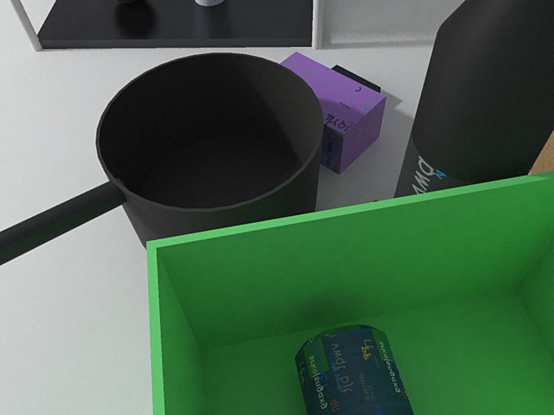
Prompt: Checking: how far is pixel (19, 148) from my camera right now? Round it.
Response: roughly 0.58 metres

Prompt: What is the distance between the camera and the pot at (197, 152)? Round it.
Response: roughly 0.56 metres

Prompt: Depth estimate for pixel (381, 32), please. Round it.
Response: roughly 0.70 metres

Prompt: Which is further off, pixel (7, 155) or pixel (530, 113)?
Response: pixel (7, 155)

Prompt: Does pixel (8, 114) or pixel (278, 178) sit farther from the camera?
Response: pixel (8, 114)

